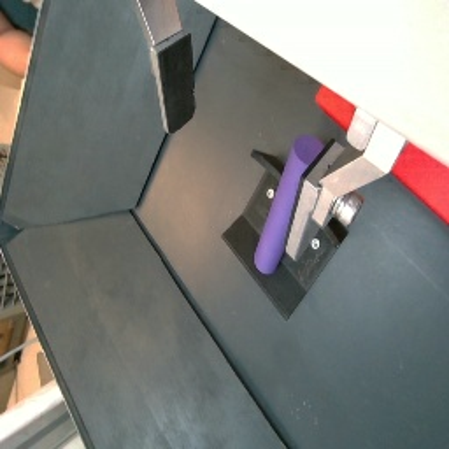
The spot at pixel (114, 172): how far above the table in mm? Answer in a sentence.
It's 42 mm up.
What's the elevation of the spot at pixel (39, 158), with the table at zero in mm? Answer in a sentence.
Its height is 119 mm.
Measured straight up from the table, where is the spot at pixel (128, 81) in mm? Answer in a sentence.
Its height is 60 mm.
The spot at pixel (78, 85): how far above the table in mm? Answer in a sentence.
Its height is 103 mm.
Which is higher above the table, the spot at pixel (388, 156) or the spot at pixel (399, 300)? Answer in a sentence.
The spot at pixel (388, 156) is higher.
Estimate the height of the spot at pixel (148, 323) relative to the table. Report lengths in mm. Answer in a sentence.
Its height is 55 mm.
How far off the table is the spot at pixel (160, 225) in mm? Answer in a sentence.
Its height is 0 mm.
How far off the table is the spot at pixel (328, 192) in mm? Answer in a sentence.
It's 245 mm up.
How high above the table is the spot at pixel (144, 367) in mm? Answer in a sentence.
Its height is 79 mm.
